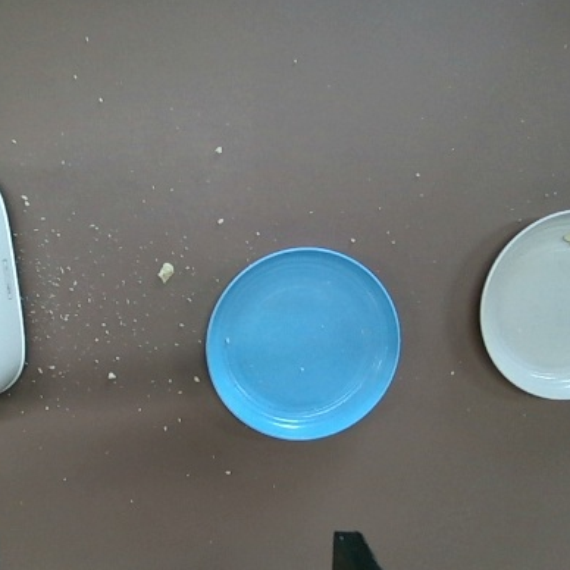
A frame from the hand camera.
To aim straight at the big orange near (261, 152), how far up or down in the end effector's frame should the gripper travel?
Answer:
no big orange in view
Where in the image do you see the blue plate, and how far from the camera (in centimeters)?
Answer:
(301, 343), 59.3 cm
